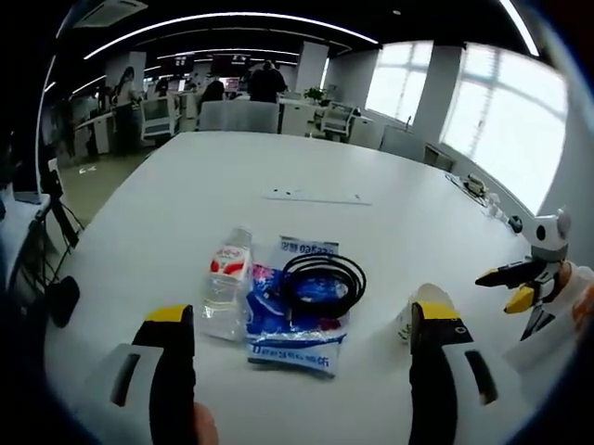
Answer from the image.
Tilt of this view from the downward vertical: 51 degrees
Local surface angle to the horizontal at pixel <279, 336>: 9 degrees
